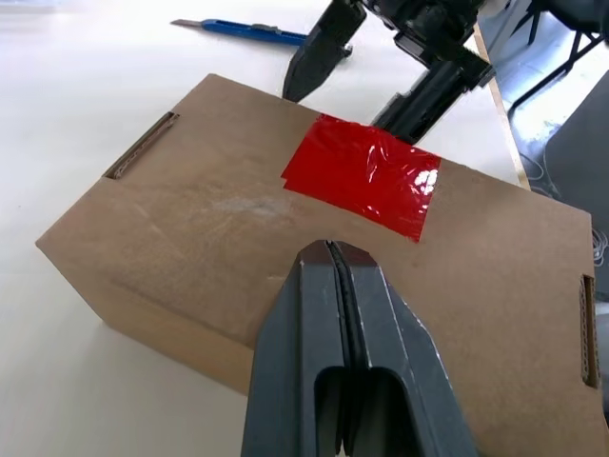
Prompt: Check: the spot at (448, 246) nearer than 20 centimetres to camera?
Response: yes

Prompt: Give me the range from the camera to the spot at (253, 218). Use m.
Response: 0.112 metres

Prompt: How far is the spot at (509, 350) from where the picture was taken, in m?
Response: 0.098 metres

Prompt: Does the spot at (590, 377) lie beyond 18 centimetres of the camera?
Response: no

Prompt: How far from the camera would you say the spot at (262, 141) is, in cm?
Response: 13.3 centimetres

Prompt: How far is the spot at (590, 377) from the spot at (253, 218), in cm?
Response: 10.4 centimetres

